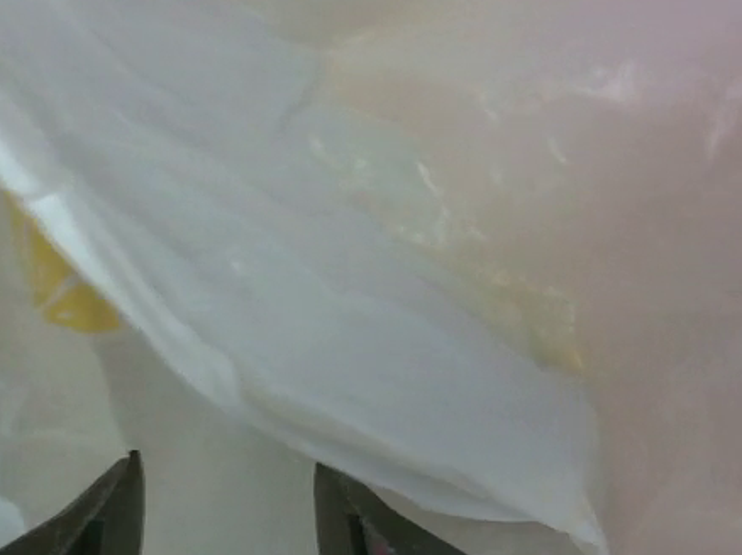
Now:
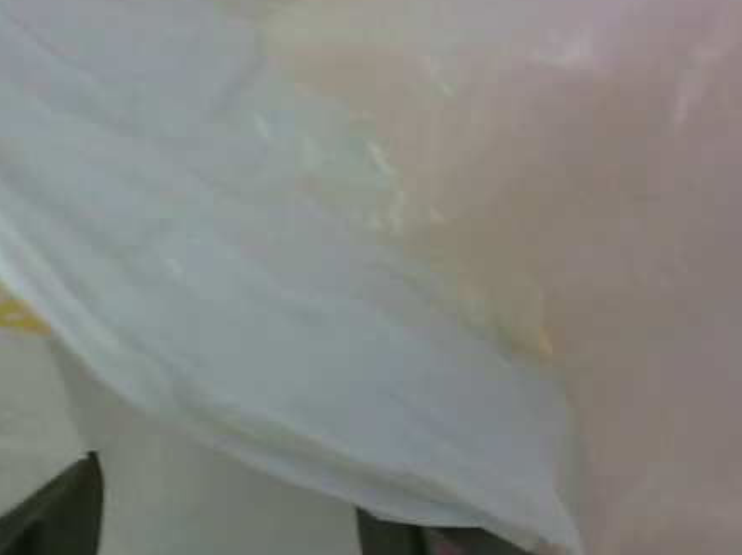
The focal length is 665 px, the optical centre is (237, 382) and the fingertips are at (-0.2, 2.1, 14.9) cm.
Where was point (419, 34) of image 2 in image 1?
[465, 62]
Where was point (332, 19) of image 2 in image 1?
[383, 46]
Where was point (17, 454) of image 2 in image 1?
[67, 445]
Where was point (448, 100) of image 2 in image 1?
[494, 126]
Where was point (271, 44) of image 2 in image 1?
[330, 71]
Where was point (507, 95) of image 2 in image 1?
[547, 122]
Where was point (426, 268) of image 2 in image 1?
[465, 282]
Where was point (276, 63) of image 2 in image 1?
[334, 88]
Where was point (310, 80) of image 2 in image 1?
[360, 102]
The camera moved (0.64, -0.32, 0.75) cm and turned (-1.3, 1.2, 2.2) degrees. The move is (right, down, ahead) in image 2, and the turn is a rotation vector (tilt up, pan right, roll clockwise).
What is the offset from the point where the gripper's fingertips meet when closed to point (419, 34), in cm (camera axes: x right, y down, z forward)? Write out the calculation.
Match in image 1: (465, 62)
Lens distortion: small
Corrected for the turn = (465, 62) rotated by (1.3, -1.2, -2.2) degrees = (439, 37)
Shift in x = 439 - 419 = 20 px
Pixels from centre = 439 - 237 = 202 px
Depth = (focal length * move right - pixels from centre * move ahead) / shift = (665 * 0.64 - 202 * 0.75) / 20 = (425.6 - 151.5) / 20 = 274.1 / 20 = 13.7 cm
Right of the camera = (x - centre x) * depth / focal length = (419 - 237) * 13.7 / 665 = 3.7 cm
Down from the camera = (y - centre y) * depth / focal length = (34 - 382) * 13.7 / 665 = -7.2 cm
Offset = (right, down, depth) - fingertips = (3.7, -7.2, 13.7) - (-0.2, 2.1, 14.9) = (3.9, -9.3, -1.2) cm
Would the fingertips close on that exact spot? no
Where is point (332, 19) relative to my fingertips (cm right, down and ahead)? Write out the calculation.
Match in image 1: (383, 46)
Lens distortion: small
Corrected for the turn = (383, 46) rotated by (1.3, -1.2, -2.2) degrees = (357, 23)
Shift in x = 357 - 332 = 25 px
Pixels from centre = 357 - 237 = 120 px
Depth = (focal length * move right - pixels from centre * move ahead) / shift = (665 * 0.64 - 120 * 0.75) / 25 = (425.6 - 90) / 25 = 335.6 / 25 = 13.4 cm
Right of the camera = (x - centre x) * depth / focal length = (332 - 237) * 13.4 / 665 = 1.9 cm
Down from the camera = (y - centre y) * depth / focal length = (19 - 382) * 13.4 / 665 = -7.3 cm
Offset = (right, down, depth) - fingertips = (1.9, -7.3, 13.4) - (-0.2, 2.1, 14.9) = (2.1, -9.4, -1.5) cm
Would the fingertips close on that exact spot? no
